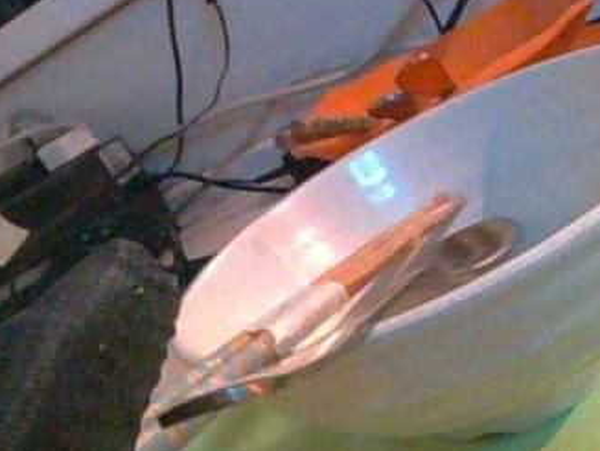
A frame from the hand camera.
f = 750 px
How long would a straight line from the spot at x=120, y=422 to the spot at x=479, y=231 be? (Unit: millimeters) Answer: 180
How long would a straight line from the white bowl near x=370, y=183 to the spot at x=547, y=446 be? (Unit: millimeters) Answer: 126
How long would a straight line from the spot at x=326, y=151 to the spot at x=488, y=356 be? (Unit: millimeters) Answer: 254
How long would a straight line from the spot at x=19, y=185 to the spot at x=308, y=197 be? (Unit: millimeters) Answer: 432
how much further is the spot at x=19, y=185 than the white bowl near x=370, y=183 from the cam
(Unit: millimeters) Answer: 360
